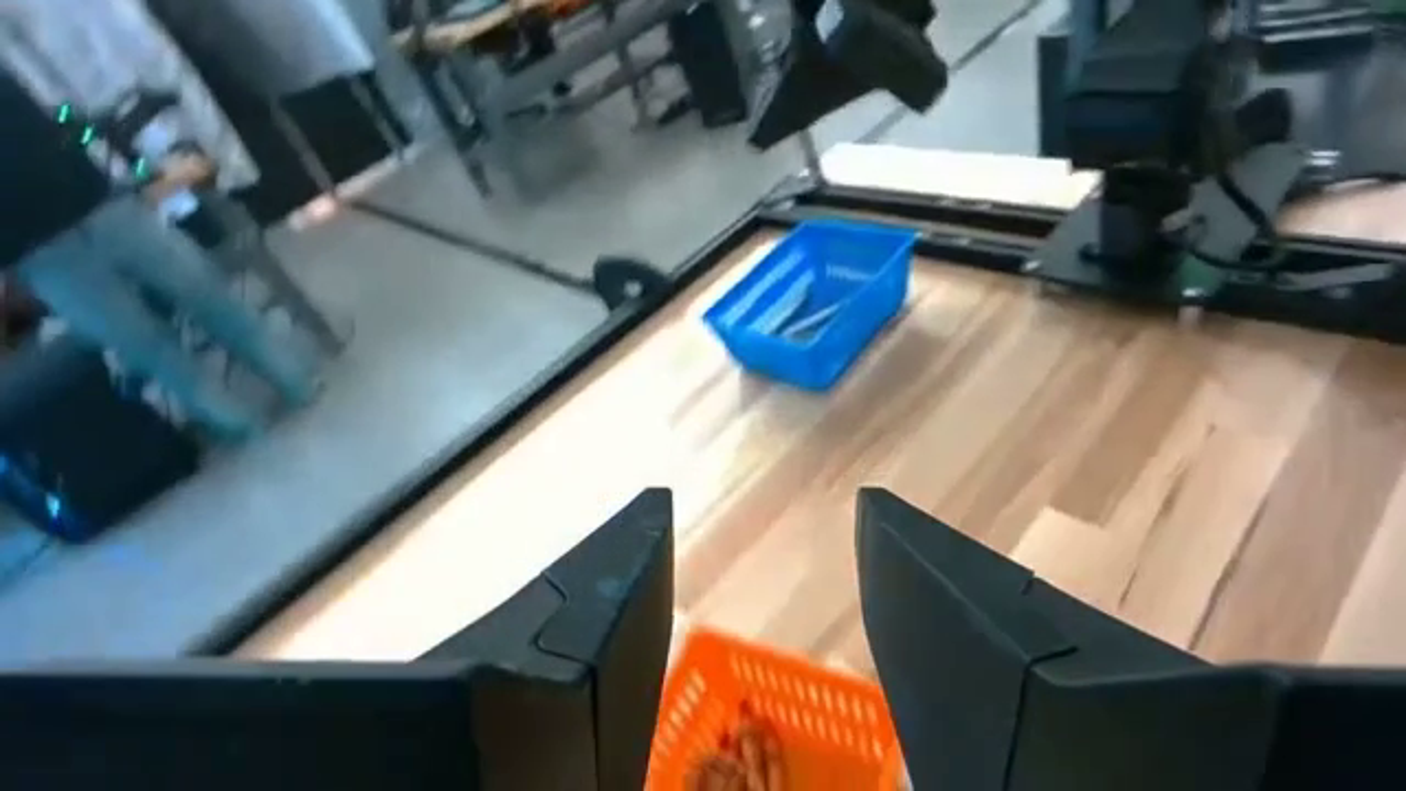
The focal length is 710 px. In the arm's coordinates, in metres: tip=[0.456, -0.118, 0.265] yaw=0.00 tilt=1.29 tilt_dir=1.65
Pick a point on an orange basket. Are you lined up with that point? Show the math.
Orange basket: at (822, 706)
Spot straight below the gripper: below the picture
Error right in the picture: about -0.025 m
Error up in the picture: about 0.100 m
Picture right, in the arm's axes = (cos(yaw), sin(yaw)) = (cos(0.00), sin(0.00)) = (1.000, 0.000)
Picture up, in the arm's axes = (-sin(yaw), cos(yaw)) = (0.000, 1.000)
Move = error right * picture right + error up * picture up = -0.025 * (1.000, 0.000) + 0.100 * (0.000, 1.000) = (-0.025, 0.100) m
Target = tip + move = (0.456, -0.118) + (-0.025, 0.100) = (0.431, -0.018) m
Distance to move = sqrt((-0.025)^2 + 0.100^2) = 0.103 m
Lined up (within 0.02 m)? 0.103 >= 0.02, so no
